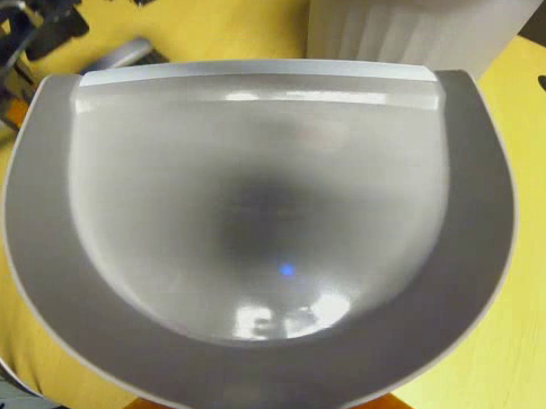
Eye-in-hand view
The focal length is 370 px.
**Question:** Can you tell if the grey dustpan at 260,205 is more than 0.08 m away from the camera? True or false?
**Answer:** true

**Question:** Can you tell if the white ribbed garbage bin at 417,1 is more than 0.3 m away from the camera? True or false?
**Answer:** false

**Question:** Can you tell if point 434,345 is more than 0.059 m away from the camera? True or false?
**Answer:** true

